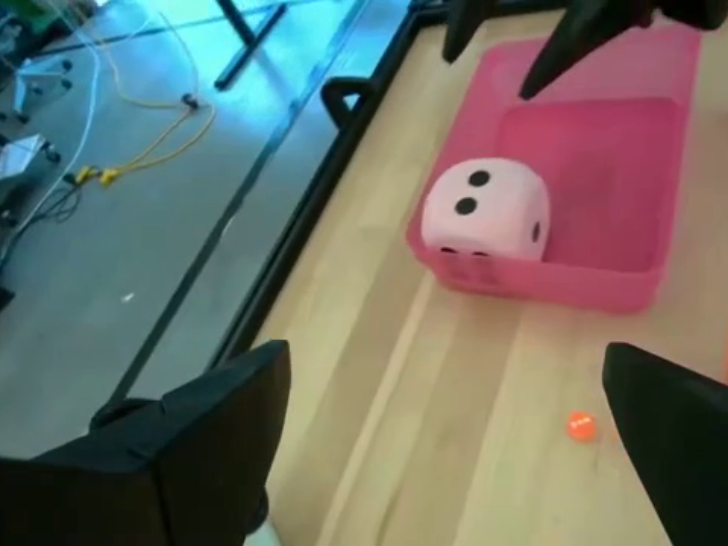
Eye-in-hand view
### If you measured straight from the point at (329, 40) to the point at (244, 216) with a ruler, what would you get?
1102 mm

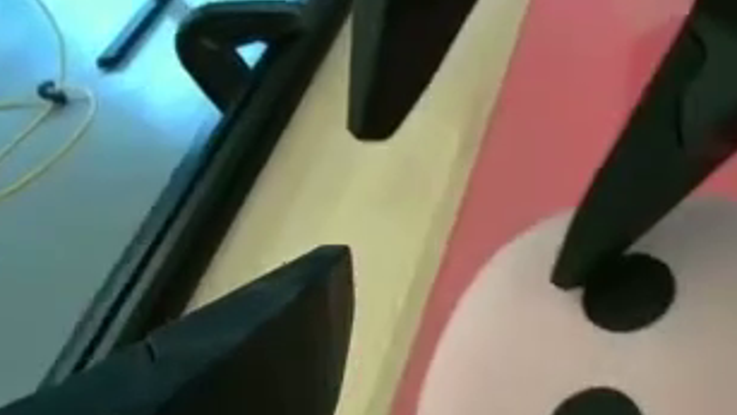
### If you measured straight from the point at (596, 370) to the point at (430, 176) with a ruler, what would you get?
179 mm

